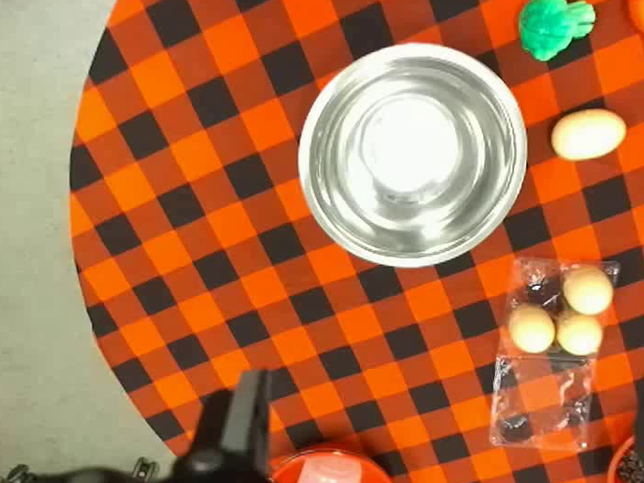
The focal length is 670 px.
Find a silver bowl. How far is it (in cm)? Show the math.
Position in the image: (412, 166)
Endpoints: (297, 155), (526, 155)
Span in pixels = 526 − 297 = 229 px
Actual span ≈ 20.3 cm
Distance from the camera = focal length × actual span / span in pixels = 670 × 20.3 / 229 = 59.4 cm
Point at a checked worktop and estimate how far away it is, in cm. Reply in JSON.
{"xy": [215, 262], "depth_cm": 74.1}
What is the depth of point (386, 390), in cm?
80.5
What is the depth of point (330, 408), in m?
0.825
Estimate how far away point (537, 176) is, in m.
0.668
